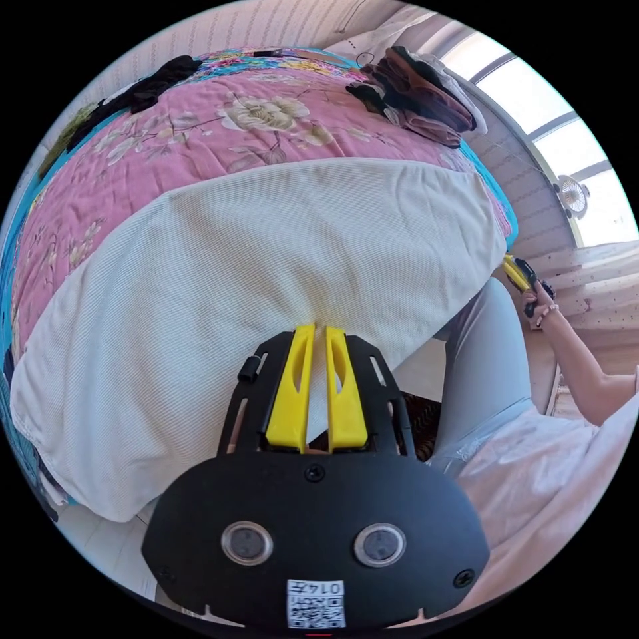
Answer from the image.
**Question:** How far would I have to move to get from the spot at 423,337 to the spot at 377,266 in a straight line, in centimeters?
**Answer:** approx. 10.3 cm

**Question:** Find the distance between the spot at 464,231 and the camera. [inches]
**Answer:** approx. 9.8 in

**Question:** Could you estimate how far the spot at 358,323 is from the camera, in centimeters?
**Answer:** approx. 17.0 cm

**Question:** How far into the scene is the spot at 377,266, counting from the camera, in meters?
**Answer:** approx. 0.179 m

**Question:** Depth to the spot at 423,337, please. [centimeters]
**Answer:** approx. 20.7 cm

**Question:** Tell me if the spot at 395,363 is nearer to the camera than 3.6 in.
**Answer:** nope

